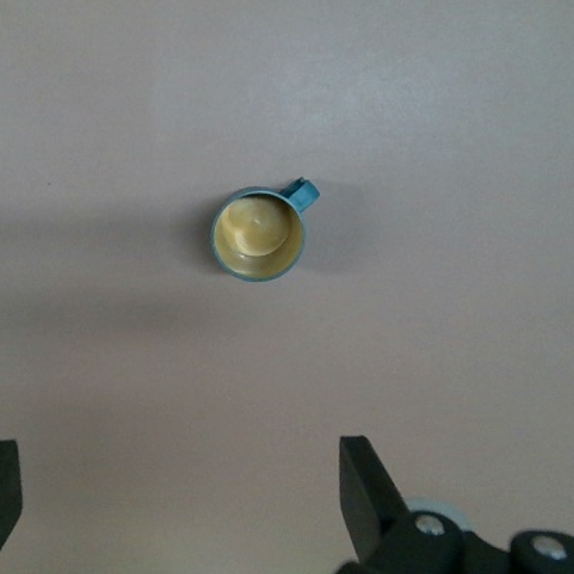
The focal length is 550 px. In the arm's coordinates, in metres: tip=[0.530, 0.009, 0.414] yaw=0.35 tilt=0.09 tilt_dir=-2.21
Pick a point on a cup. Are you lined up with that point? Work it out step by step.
Cup: at (258, 233)
Going straight down, the gripper lands at: (235, 237)
Error right in the image ≈ 0.025 m
Error up in the image ≈ 0.004 m
Image right, in the arm's axes = (cos(yaw), sin(yaw)) = (cos(0.35), sin(0.35)) = (0.939, 0.343)
Image up, in the arm's axes = (-sin(yaw), cos(yaw)) = (-0.343, 0.939)
Move = error right · image right + error up · image up = 0.025 · (0.939, 0.343) + 0.004 · (-0.343, 0.939) = (0.022, 0.012) m
Target = tip + move = (0.530, 0.009) + (0.022, 0.012) = (0.552, 0.021) m
Distance to move = √(0.022² + 0.012²) = 0.025 m
Lined up (within 0.02 m)? 0.025 ≥ 0.02, so no
